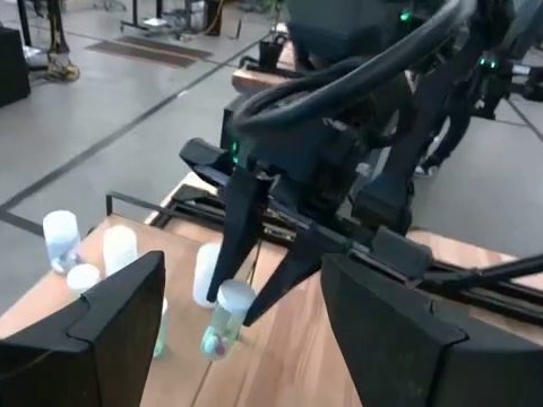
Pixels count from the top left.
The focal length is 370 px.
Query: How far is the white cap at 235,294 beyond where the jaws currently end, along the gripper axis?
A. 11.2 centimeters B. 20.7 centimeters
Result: A.
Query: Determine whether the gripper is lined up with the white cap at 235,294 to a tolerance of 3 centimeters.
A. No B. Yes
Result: A.
